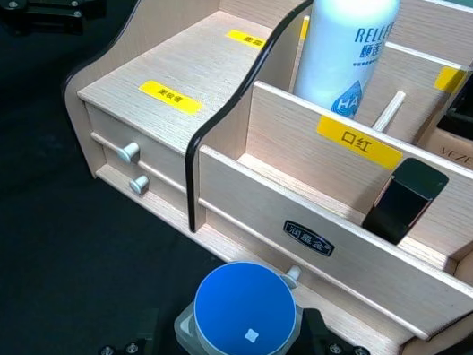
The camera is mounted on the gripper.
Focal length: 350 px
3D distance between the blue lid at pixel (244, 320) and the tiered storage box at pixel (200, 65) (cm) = 19.2
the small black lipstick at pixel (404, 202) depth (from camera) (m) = 0.154
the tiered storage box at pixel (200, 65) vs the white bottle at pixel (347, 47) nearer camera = white bottle
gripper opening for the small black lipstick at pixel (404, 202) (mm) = 18
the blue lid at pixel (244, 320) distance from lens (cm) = 19.2
